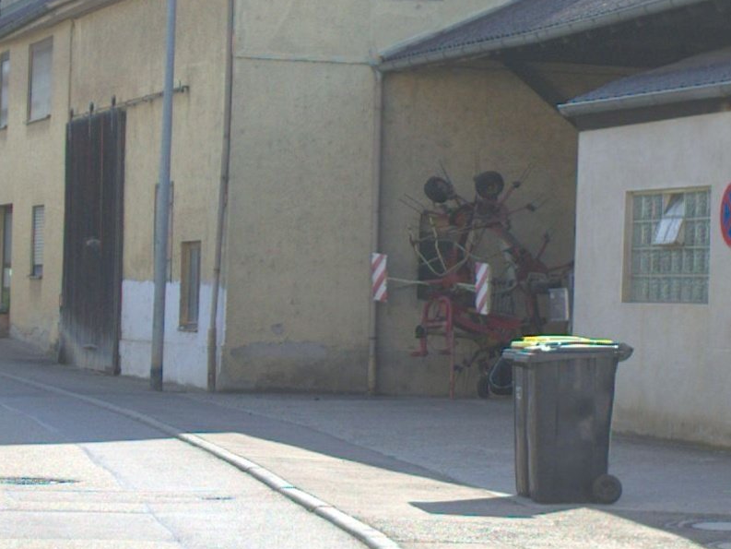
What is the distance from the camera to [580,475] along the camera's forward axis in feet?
68.8

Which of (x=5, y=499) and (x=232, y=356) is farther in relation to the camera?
(x=232, y=356)

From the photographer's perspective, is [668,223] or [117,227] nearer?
[668,223]

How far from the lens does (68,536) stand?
708 inches

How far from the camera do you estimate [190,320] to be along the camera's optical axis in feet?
132

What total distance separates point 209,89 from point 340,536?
24898 millimetres

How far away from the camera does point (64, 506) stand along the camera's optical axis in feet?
66.8

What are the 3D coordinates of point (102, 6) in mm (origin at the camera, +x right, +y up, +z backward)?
(-4033, 4077, -48467)

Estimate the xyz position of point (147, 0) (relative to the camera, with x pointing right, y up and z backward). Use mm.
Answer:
(-3216, 4023, -46676)

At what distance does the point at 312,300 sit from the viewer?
133 ft

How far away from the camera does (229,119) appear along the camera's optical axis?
41.9 m

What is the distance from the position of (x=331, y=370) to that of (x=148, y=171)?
6637mm

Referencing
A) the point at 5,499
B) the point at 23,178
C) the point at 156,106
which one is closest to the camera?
the point at 5,499

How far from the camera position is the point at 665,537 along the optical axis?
18959mm

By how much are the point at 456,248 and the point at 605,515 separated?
21.4m

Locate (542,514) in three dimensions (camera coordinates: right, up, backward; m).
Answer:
(1.11, -1.49, -19.88)

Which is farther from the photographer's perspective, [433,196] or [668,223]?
[433,196]

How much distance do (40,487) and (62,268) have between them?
1212 inches

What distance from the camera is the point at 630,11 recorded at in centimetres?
3387

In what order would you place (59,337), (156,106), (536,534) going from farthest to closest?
(59,337) > (156,106) > (536,534)

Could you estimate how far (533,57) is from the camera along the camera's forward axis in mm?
40990

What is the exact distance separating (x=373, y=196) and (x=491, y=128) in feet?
6.00

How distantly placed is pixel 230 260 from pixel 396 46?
353cm
